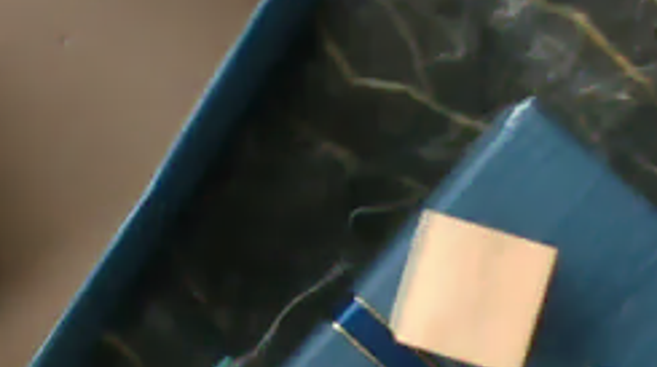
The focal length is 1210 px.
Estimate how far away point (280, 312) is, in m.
0.330
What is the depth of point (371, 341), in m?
0.297
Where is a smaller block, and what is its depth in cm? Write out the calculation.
Position in the image: (475, 277)
Opposite edges: (402, 273), (538, 314)
Span in the image = sqrt((538 - 402)**2 + (314 - 273)**2) = 142 px
True span ~ 3.1 cm
Distance = focal length * true span / span in the image = 1210 * 3.1 / 142 = 26.4 cm
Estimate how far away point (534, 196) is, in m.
0.293
